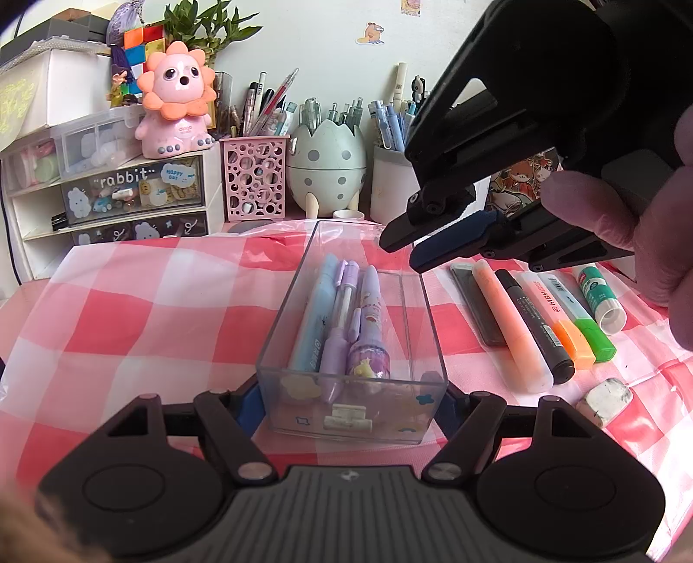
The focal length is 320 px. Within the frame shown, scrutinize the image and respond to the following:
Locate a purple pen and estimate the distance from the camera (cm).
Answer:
(344,321), 18.7 cm

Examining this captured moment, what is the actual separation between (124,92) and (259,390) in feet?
0.999

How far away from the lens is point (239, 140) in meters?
0.294

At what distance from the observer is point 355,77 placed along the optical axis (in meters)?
0.332

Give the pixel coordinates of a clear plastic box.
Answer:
(277, 338)

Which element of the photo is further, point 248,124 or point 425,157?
point 248,124

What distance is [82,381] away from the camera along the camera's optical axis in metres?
0.131

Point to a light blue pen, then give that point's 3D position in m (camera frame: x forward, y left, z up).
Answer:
(316, 316), at (0.185, 0.018, -0.009)

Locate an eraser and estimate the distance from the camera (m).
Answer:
[607, 401], 0.140 m

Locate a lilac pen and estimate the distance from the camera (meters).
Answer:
(370, 321), 0.181 meters

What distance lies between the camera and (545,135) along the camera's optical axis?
7.8cm

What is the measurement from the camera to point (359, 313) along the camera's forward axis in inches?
7.57

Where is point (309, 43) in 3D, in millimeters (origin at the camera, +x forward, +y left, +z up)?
(296, 47, 309)

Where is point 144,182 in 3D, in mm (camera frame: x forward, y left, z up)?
(214, 167, 97)

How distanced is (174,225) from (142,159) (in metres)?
0.067

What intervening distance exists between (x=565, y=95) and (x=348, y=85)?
0.348 m

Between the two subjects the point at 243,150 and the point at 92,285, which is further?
the point at 243,150

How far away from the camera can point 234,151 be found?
30.1 centimetres

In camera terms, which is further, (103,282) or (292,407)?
(103,282)

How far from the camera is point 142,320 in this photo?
0.181 metres

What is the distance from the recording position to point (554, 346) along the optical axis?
0.563 ft

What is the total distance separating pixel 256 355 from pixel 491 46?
0.174 meters
